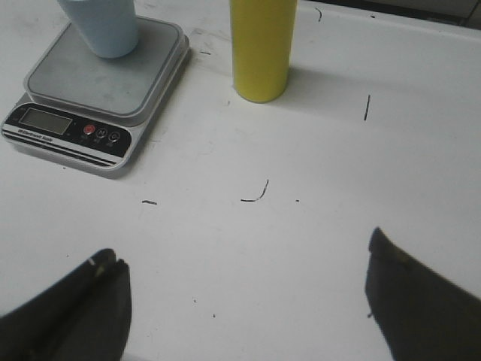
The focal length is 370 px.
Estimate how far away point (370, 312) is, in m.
0.316
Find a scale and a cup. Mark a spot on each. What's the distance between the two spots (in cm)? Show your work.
Scale: pixel (87, 108), depth ≈ 38.7 cm
Cup: pixel (261, 22), depth ≈ 33.7 cm
Difference in the image plane ≈ 19.0 cm
Depth difference = 38.7 - 33.7 = 5.0 cm
Distance = √(difference in the image plane² + depth difference²) = √(19.0² + 5.0²) = 19.6 cm
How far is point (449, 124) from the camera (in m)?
0.410
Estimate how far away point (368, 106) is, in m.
0.425
